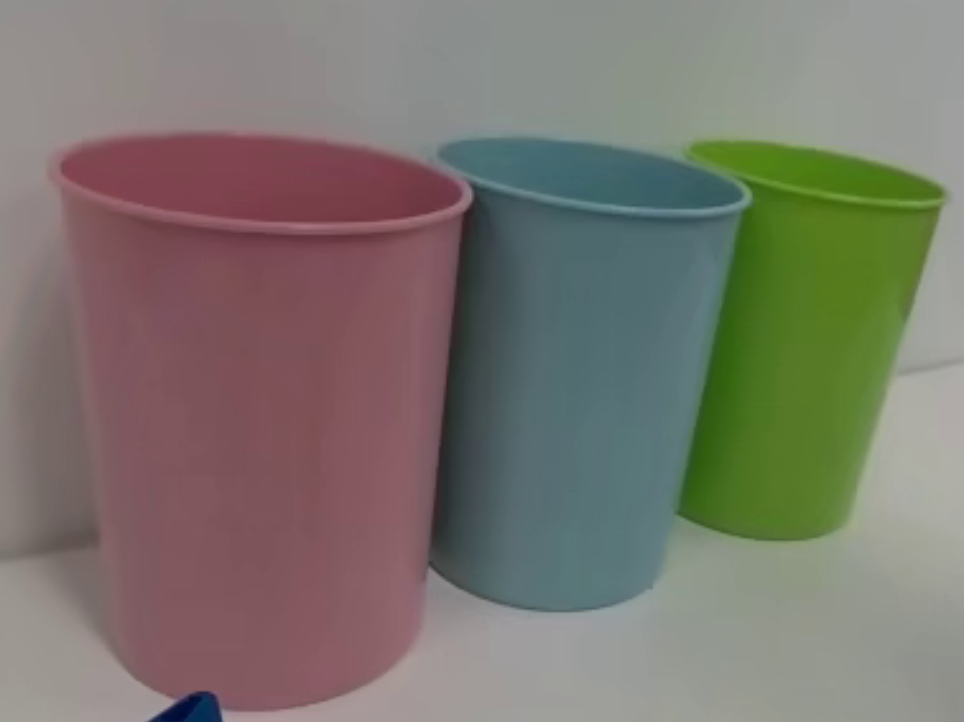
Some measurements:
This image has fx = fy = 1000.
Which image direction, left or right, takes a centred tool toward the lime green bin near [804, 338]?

right

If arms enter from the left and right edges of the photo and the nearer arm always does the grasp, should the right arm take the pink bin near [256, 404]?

no

